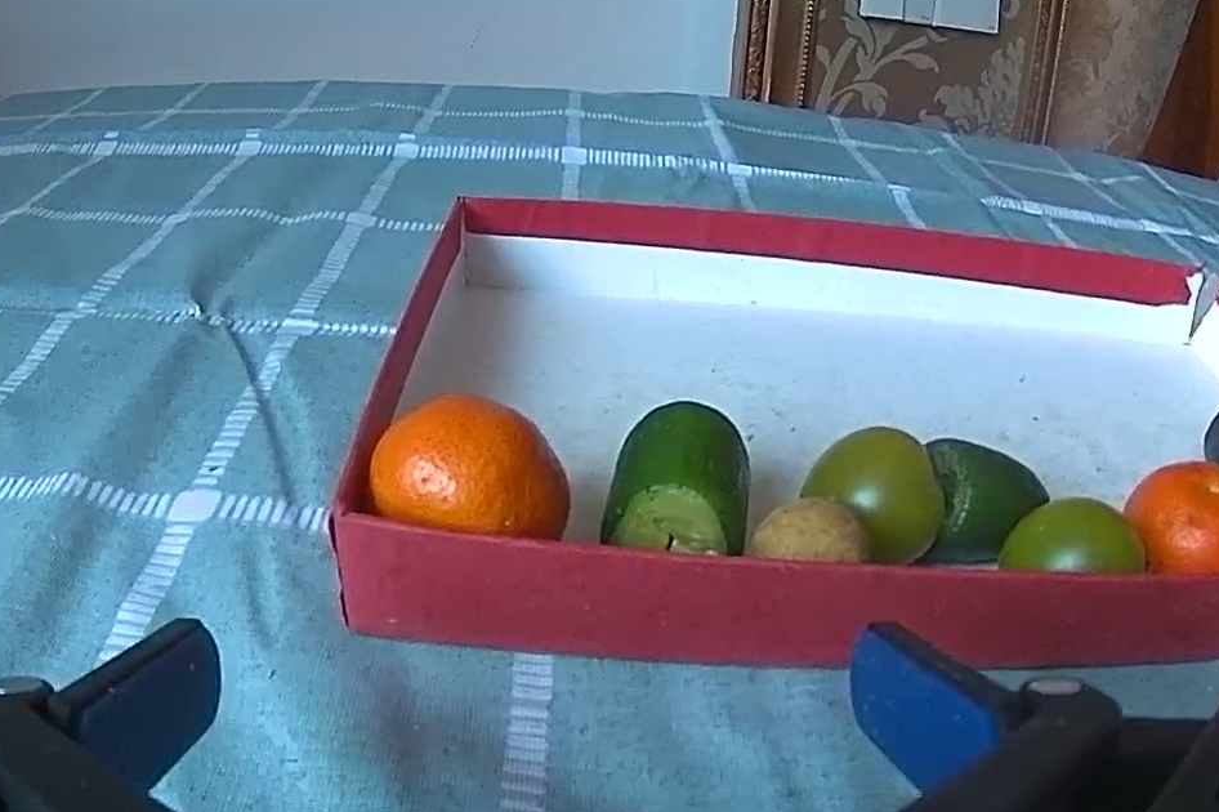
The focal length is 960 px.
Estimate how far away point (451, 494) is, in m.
0.188
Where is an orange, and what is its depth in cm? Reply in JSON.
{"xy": [461, 465], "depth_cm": 18.9}
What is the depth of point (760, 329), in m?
0.329
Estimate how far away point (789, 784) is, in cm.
17.0
